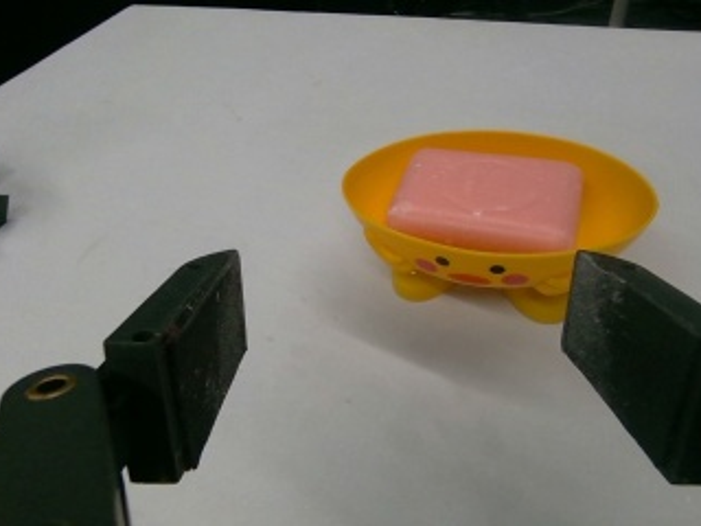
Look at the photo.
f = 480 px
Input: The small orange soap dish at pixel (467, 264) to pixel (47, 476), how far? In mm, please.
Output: Straight line: 152 mm.
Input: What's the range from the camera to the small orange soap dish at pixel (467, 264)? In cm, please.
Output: The depth is 18.0 cm.
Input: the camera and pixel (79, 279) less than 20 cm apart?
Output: no
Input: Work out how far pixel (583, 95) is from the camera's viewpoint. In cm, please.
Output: About 31.4 cm.
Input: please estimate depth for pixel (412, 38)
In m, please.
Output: It's about 0.408 m away.
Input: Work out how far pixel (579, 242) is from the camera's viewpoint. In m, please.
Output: Roughly 0.200 m from the viewpoint.
